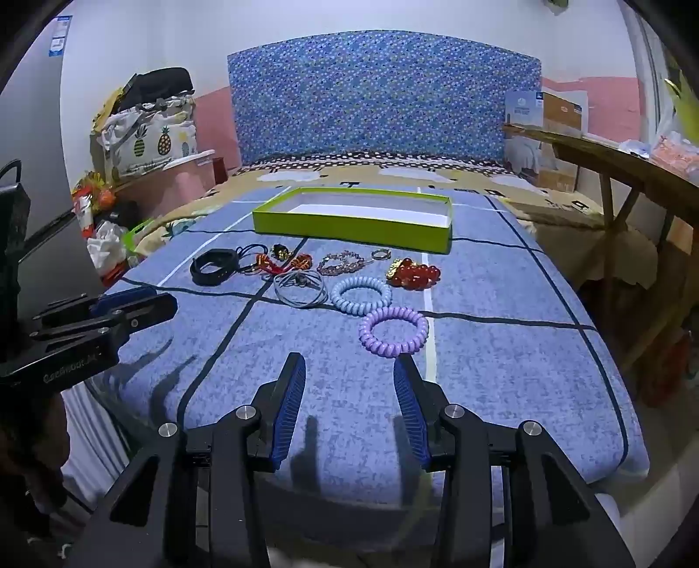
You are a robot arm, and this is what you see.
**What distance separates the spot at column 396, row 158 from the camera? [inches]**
about 53.7 in

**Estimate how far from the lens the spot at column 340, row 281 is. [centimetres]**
about 26.7 cm

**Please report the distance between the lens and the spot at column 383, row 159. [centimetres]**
about 135.0 cm

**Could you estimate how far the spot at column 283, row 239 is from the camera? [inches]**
about 14.1 in

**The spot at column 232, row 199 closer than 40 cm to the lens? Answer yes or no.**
no

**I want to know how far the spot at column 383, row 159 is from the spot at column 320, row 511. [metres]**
about 1.526 m

